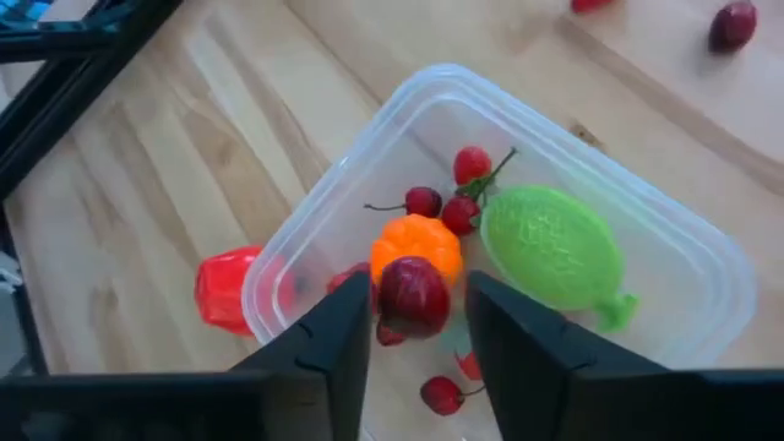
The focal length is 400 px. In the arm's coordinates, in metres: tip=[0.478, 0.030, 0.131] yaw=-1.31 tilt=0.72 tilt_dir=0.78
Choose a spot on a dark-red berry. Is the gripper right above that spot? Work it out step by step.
Dark-red berry: pixel (413, 294)
Spot straight below the gripper: (429, 286)
Gap right in the image ~ -0.005 m
Gap up in the image ~ -0.002 m
Image right, in the arm's axes = (cos(yaw), sin(yaw)) = (cos(-1.31), sin(-1.31)) = (0.258, -0.966)
Image up, in the arm's axes = (-sin(yaw), cos(yaw)) = (0.966, 0.258)
Move = gap right * image right + gap up * image up = -0.005 * (0.258, -0.966) + (-0.002) * (0.966, 0.258) = (-0.003, 0.004) m
Goal = tip + move = (0.478, 0.030) + (-0.003, 0.004) = (0.475, 0.034) m
Length of the move = sqrt((-0.003)**2 + 0.004**2) = 0.005 m
Lined up (within 0.02 m)? 0.005 < 0.02, so yes
